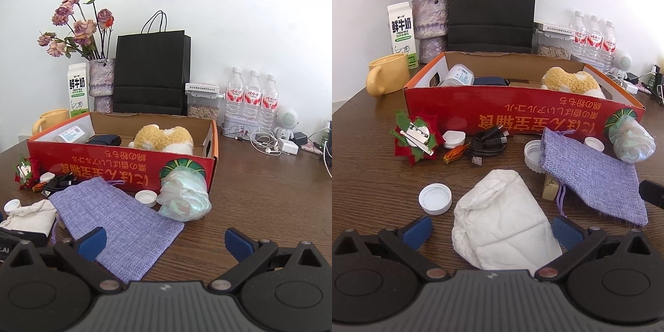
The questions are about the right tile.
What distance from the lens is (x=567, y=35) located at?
0.428 m

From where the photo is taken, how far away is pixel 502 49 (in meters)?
0.497

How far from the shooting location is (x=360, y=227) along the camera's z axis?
139 millimetres

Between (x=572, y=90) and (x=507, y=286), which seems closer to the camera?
(x=507, y=286)

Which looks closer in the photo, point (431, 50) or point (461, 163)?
point (461, 163)

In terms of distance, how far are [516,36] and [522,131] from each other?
40.8cm

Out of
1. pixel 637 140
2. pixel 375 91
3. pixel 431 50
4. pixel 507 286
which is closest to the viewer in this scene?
pixel 507 286

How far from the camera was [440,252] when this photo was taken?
134mm

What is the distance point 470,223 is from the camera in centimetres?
14.2

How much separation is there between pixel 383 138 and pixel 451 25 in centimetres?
43.9

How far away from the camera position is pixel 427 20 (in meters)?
0.417

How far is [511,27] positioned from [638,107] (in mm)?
432

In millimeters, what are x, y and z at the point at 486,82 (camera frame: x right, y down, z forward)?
(-19, -137, 294)

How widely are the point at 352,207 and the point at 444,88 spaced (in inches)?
6.32

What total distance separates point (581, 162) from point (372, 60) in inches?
34.27

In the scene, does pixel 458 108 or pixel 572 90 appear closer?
pixel 458 108

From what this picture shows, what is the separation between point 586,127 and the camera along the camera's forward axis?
232mm

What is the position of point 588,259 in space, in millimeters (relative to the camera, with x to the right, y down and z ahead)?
(40, 41, 70)

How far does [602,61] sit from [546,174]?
615 mm

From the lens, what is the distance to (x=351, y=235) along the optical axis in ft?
0.228

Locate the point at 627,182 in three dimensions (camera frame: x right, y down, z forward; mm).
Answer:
(159, 19, 193)

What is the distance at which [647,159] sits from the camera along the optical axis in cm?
23.9

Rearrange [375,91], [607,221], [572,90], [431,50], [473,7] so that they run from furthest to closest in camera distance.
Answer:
1. [431,50]
2. [473,7]
3. [375,91]
4. [572,90]
5. [607,221]
